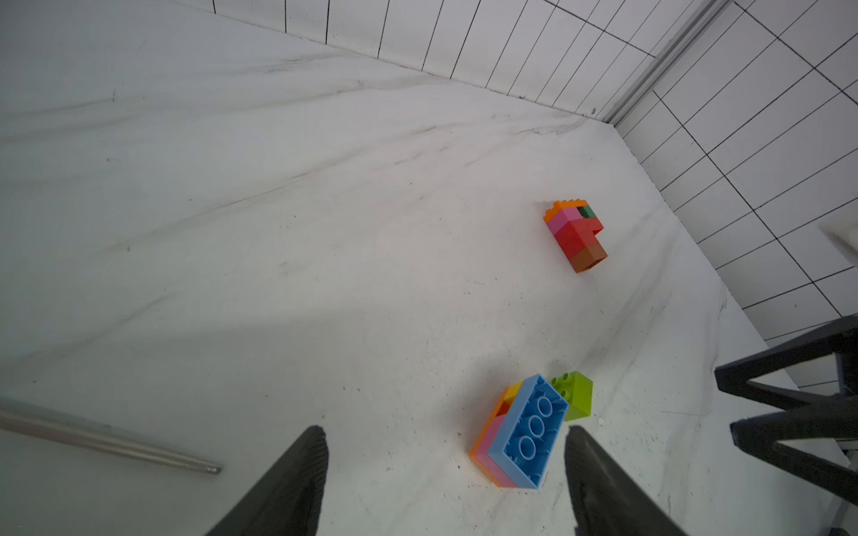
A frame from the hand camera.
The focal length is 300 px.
<question>Turn this picture upside down. Is the metal rod at (94,440) then on the left or right of the small blue lego brick at (519,451)?</question>
<answer>right</answer>
<question>Which way should a wrist camera swing, left or right, to re-center its view from the metal rod at (94,440) to the small blue lego brick at (519,451)?</question>
<answer>right</answer>
